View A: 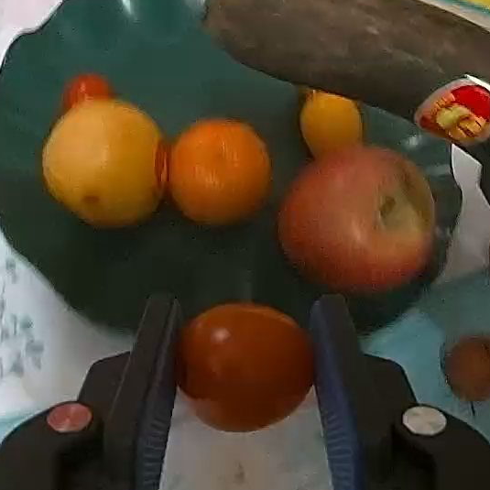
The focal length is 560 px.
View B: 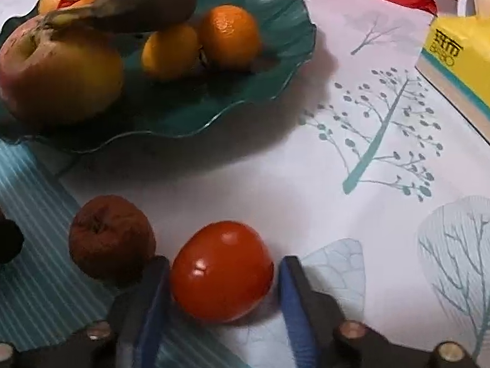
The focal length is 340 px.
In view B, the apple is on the left.
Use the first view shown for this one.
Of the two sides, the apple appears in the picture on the right.
